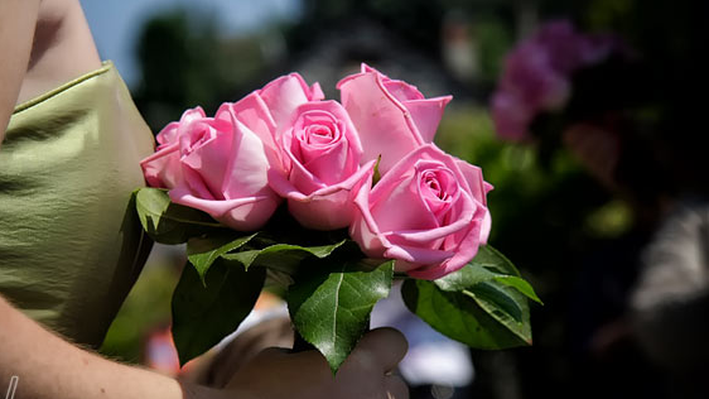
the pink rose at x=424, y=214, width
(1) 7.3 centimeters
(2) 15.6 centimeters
1
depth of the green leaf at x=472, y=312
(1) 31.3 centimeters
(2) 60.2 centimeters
2
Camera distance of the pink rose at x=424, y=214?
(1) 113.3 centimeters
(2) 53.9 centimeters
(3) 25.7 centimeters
2
